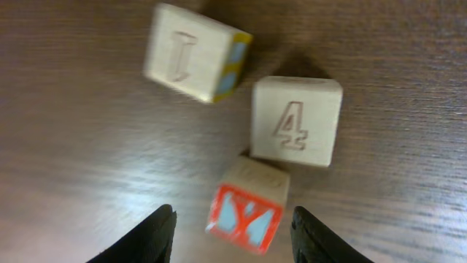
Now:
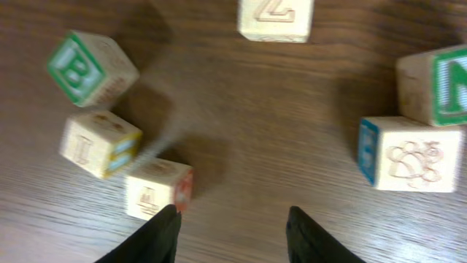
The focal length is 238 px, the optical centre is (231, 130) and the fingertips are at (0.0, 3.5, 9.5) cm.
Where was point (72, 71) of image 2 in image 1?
out of view
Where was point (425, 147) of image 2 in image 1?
out of view
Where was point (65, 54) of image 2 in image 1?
out of view
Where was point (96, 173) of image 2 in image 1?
[203, 94]
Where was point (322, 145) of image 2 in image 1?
out of view
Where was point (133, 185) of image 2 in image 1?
[266, 101]
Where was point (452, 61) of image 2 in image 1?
out of view
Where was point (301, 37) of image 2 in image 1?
out of view
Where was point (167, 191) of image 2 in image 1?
[329, 101]
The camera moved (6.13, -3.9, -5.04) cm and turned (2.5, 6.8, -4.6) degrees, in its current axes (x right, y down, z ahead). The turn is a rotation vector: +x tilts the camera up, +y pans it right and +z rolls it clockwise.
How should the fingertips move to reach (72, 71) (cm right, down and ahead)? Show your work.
Match in image 1: out of view, so can't triangulate
Depth by eye ≈ 13.1 cm
Right of the camera ≈ -8.9 cm
Down from the camera ≈ -3.3 cm
Offset = (right, down, depth) − fingertips = (-8.9, -3.3, 13.1) − (0.0, 3.5, 9.5) = (-8.9, -6.8, 3.6) cm
Between the fingers? no
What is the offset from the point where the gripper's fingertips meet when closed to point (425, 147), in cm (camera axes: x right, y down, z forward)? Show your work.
Match in image 1: out of view, so can't triangulate
Depth by eye ≈ 10.1 cm
Right of the camera ≈ 8.4 cm
Down from the camera ≈ 0.7 cm
Offset = (right, down, depth) − fingertips = (8.4, 0.7, 10.1) − (0.0, 3.5, 9.5) = (8.4, -2.8, 0.6) cm
Between the fingers? no
